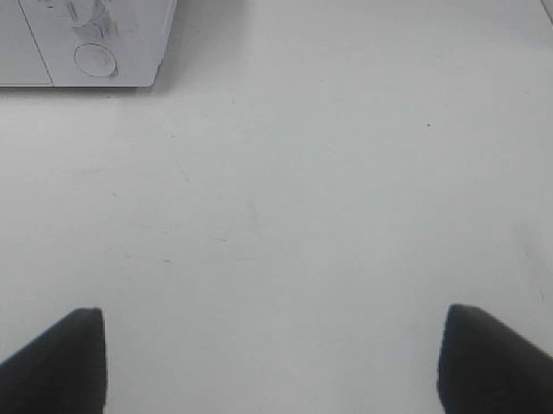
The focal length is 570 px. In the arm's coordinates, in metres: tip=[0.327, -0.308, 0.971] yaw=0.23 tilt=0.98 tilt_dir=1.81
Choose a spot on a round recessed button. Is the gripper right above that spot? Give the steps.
Round recessed button: at (96, 62)
Spot straight below the gripper: below the picture
Gap right in the picture: about -0.149 m
Gap up in the picture: about 0.347 m
Picture right, in the arm's axes = (cos(yaw), sin(yaw)) = (cos(0.23), sin(0.23)) = (0.974, 0.228)
Picture up, in the arm's axes = (-sin(yaw), cos(yaw)) = (-0.228, 0.974)
Move = gap right * picture right + gap up * picture up = -0.149 * (0.974, 0.228) + 0.347 * (-0.228, 0.974) = (-0.224, 0.304) m
Goal = tip + move = (0.327, -0.308) + (-0.224, 0.304) = (0.103, -0.004) m
Length of the move = sqrt((-0.224)^2 + 0.304^2) = 0.378 m
Lined up (within 0.02 m)? 0.378 >= 0.02, so no
